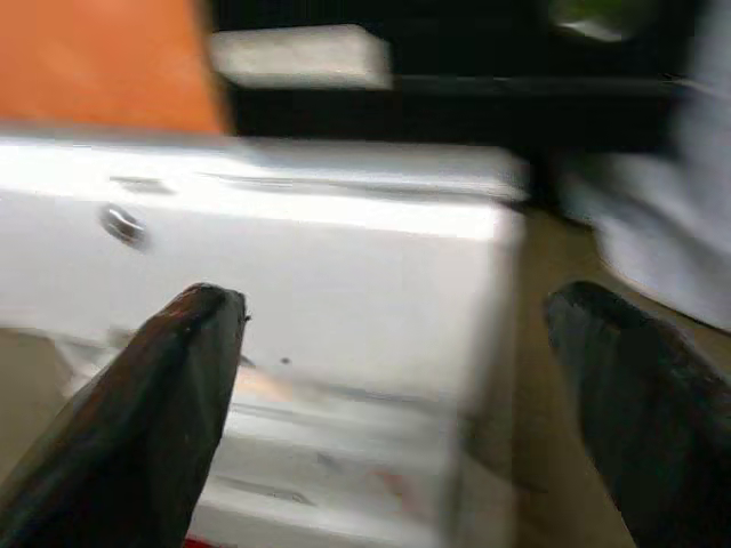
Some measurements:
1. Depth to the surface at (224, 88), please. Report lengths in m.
0.222 m
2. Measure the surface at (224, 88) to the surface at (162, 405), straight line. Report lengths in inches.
7.7 in
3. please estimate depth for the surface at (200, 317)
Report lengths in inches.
3.0 in
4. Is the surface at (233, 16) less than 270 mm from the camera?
Yes
